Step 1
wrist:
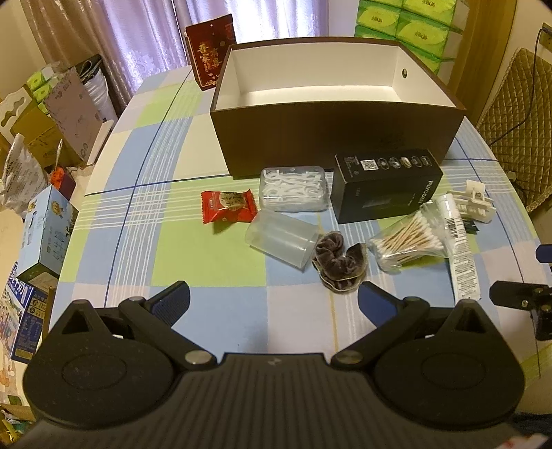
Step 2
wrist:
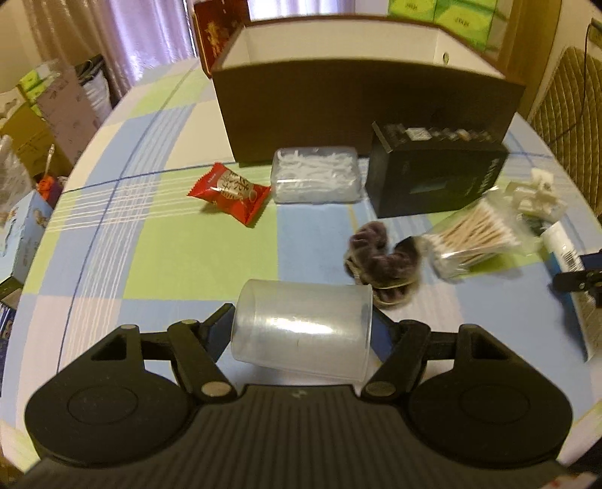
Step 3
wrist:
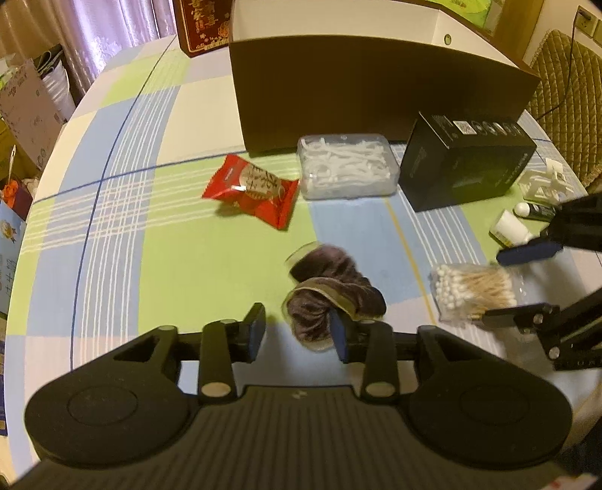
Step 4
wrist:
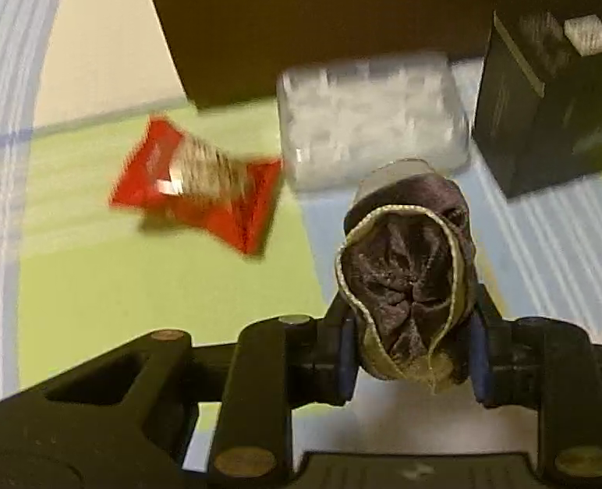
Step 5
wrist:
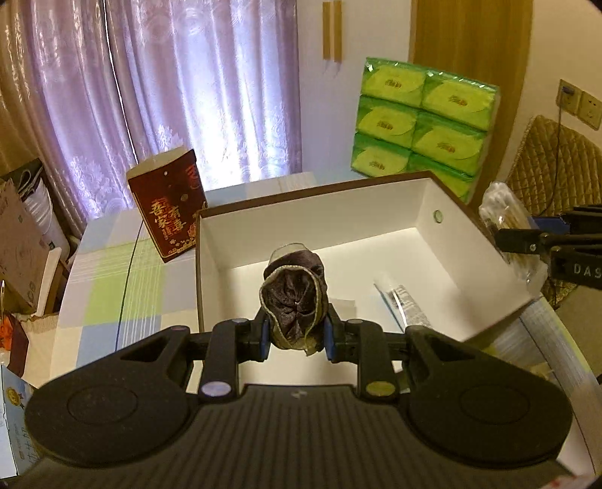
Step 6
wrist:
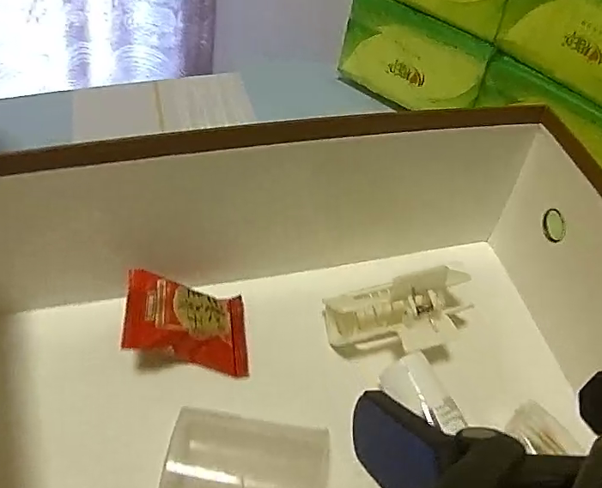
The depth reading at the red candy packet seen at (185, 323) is 31.9 cm.
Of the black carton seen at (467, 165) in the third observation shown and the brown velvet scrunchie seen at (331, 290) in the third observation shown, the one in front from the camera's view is the brown velvet scrunchie.
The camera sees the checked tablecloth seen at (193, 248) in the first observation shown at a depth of 31.5 cm.
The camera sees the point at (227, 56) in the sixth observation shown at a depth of 133.8 cm.
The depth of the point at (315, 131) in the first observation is 29.9 cm.
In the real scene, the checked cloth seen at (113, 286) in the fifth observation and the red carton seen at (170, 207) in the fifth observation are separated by 17.6 cm, point to point.
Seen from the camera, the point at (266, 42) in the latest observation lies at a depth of 112.3 cm.
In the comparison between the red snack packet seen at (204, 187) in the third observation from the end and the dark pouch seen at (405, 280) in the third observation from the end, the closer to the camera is the dark pouch.
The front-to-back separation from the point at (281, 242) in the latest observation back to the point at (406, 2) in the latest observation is 12.1 cm.
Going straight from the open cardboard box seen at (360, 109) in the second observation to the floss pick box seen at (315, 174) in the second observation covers 8.1 cm.
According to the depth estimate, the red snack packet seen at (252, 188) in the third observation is 21.0 cm from the camera.
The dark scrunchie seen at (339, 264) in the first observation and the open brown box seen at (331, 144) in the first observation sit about 15.7 cm from each other.
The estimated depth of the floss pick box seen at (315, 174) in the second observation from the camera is 26.4 cm.
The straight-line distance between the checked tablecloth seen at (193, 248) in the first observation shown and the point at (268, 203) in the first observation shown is 11.1 cm.
